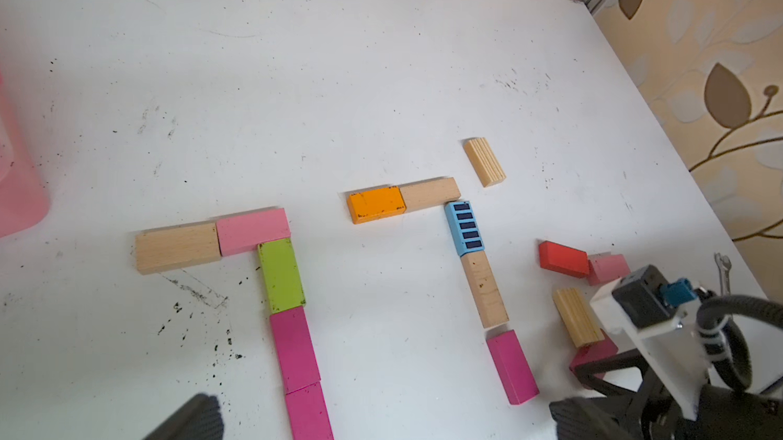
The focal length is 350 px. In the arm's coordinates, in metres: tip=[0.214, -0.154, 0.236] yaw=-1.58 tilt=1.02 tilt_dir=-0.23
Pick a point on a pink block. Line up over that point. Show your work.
Pink block: pixel (304, 402)
Where the gripper would land: (299, 420)
Error right in the image ~ 0.003 m
Error up in the image ~ 0.012 m
Image right, in the arm's axes = (cos(yaw), sin(yaw)) = (cos(-1.58), sin(-1.58)) = (-0.009, -1.000)
Image up, in the arm's axes = (-sin(yaw), cos(yaw)) = (1.000, -0.009)
Move = error right * image right + error up * image up = 0.003 * (-0.009, -1.000) + 0.012 * (1.000, -0.009) = (0.012, -0.003) m
New position = tip + move = (0.214, -0.154) + (0.012, -0.003) = (0.226, -0.157) m
Length of the move = sqrt(0.012**2 + (-0.003)**2) = 0.012 m
Lined up to begin with (within 0.02 m)? 0.012 < 0.02, so yes
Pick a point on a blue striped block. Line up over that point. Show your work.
Blue striped block: pixel (468, 241)
Where the gripper would land: (299, 420)
Error right in the image ~ 0.163 m
Error up in the image ~ 0.164 m
Image right, in the arm's axes = (cos(yaw), sin(yaw)) = (cos(-1.58), sin(-1.58)) = (-0.009, -1.000)
Image up, in the arm's axes = (-sin(yaw), cos(yaw)) = (1.000, -0.009)
Move = error right * image right + error up * image up = 0.163 * (-0.009, -1.000) + 0.164 * (1.000, -0.009) = (0.163, -0.164) m
New position = tip + move = (0.214, -0.154) + (0.163, -0.164) = (0.377, -0.318) m
Length of the move = sqrt(0.163**2 + (-0.164)**2) = 0.231 m
Lined up to begin with (within 0.02 m)? 0.231 >= 0.02, so no
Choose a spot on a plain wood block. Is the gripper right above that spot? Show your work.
Plain wood block: pixel (175, 247)
Where the gripper would land: (299, 420)
Error right in the image ~ -0.115 m
Error up in the image ~ 0.117 m
Image right, in the arm's axes = (cos(yaw), sin(yaw)) = (cos(-1.58), sin(-1.58)) = (-0.009, -1.000)
Image up, in the arm's axes = (-sin(yaw), cos(yaw)) = (1.000, -0.009)
Move = error right * image right + error up * image up = -0.115 * (-0.009, -1.000) + 0.117 * (1.000, -0.009) = (0.118, 0.114) m
New position = tip + move = (0.214, -0.154) + (0.118, 0.114) = (0.332, -0.040) m
Length of the move = sqrt(0.118**2 + 0.114**2) = 0.164 m
Lined up (within 0.02 m)? 0.164 >= 0.02, so no
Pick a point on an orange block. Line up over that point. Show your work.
Orange block: pixel (374, 204)
Where the gripper would land: (299, 420)
Error right in the image ~ 0.052 m
Error up in the image ~ 0.185 m
Image right, in the arm's axes = (cos(yaw), sin(yaw)) = (cos(-1.58), sin(-1.58)) = (-0.009, -1.000)
Image up, in the arm's axes = (-sin(yaw), cos(yaw)) = (1.000, -0.009)
Move = error right * image right + error up * image up = 0.052 * (-0.009, -1.000) + 0.185 * (1.000, -0.009) = (0.185, -0.054) m
New position = tip + move = (0.214, -0.154) + (0.185, -0.054) = (0.399, -0.208) m
Length of the move = sqrt(0.185**2 + (-0.054)**2) = 0.193 m
Lined up to begin with (within 0.02 m)? 0.193 >= 0.02, so no
